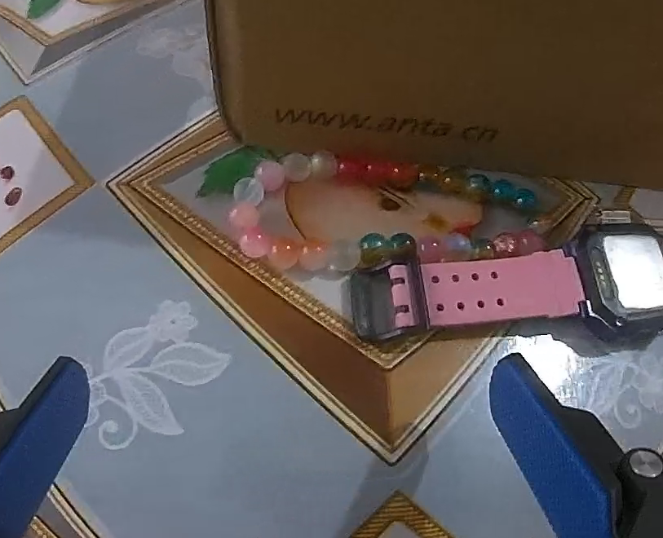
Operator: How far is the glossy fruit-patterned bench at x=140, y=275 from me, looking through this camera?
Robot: The glossy fruit-patterned bench at x=140, y=275 sits about 16.4 centimetres away.
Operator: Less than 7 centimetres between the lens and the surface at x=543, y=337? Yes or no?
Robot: No.
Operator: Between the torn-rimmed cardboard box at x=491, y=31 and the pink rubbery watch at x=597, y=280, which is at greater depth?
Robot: The pink rubbery watch.
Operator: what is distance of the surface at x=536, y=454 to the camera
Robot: 9.3 centimetres, roughly.
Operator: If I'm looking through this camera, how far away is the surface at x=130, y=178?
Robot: About 18.2 centimetres.
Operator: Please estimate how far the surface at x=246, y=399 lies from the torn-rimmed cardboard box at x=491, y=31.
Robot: Somewhere around 13.2 centimetres.
